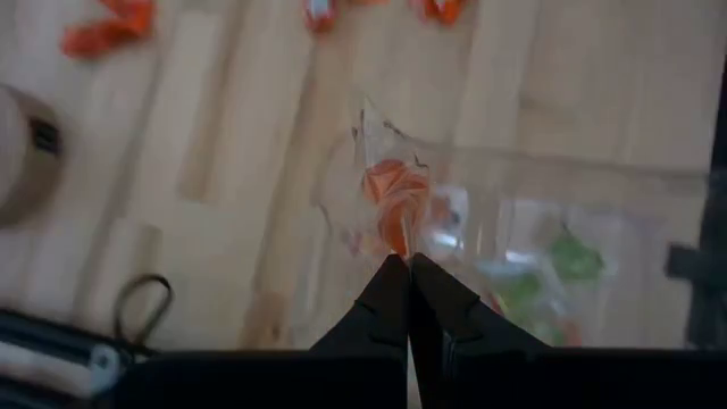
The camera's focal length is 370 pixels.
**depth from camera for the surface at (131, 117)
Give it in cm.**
34.0 centimeters.

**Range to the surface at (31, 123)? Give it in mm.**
320 millimeters.

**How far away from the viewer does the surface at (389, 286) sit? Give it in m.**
0.082 meters.

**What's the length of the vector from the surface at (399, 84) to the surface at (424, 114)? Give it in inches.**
1.4 inches.

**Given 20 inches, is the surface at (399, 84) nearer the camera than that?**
Yes.

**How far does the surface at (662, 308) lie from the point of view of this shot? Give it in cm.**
27.5 centimeters.

